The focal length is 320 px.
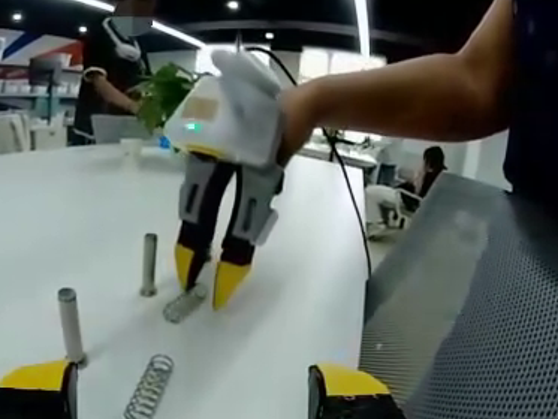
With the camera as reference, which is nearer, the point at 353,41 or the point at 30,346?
the point at 30,346

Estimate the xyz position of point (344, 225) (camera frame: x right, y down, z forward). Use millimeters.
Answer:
(135, 31, 635)

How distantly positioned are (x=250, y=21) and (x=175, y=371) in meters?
5.064

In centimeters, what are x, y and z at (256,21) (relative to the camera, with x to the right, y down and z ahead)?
(-18.4, -286.6, 425.2)

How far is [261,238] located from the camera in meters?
0.256

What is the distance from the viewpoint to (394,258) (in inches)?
15.11

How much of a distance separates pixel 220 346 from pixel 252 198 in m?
0.119

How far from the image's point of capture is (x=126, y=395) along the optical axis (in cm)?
15.2

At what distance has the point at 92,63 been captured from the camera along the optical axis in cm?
122.3

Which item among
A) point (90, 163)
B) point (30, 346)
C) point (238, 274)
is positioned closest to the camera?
point (30, 346)

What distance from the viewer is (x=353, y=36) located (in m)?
4.226

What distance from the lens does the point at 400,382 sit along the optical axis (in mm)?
240

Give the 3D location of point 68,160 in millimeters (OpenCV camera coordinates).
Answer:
(-646, -161, 819)

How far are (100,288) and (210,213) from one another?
12.6 cm

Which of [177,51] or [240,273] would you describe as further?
[177,51]

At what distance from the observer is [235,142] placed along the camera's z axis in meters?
0.198

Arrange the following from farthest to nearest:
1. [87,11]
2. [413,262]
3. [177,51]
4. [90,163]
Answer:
[177,51], [87,11], [90,163], [413,262]

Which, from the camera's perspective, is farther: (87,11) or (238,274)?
(87,11)

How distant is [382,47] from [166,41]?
3.681 meters

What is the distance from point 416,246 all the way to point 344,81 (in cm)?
20.5

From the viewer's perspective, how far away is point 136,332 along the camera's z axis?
0.211 meters

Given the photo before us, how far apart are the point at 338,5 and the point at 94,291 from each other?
447.1 centimetres

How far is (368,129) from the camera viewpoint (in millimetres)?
307
